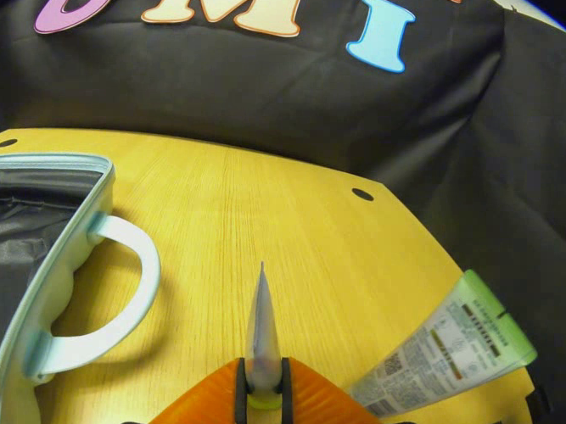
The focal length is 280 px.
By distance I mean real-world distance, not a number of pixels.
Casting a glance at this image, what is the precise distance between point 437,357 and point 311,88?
23.91 inches

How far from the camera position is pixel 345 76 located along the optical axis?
54.5cm

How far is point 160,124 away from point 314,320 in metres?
0.57

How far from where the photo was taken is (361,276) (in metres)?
0.31

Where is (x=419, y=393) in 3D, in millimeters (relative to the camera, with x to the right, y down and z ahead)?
(72, 100, 94)

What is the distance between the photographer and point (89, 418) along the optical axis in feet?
0.27

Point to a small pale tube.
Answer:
(262, 322)

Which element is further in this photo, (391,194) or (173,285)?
(391,194)

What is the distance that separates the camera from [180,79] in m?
0.50

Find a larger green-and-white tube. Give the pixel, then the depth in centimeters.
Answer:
(448, 351), 9.2 centimeters

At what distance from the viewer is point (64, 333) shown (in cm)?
12.6

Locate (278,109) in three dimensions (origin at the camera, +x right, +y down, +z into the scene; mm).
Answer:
(-7, -266, 581)

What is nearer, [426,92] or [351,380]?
[351,380]

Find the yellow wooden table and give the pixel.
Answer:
[270, 202]

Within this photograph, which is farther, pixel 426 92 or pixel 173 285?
pixel 426 92

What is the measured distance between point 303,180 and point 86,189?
0.40m

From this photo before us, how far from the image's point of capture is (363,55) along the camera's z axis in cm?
51.7

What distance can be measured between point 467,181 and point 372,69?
402mm

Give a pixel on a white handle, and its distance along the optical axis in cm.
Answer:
(128, 316), 12.3 cm

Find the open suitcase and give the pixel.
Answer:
[19,337]

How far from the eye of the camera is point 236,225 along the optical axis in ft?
1.07

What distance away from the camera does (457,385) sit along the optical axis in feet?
0.26
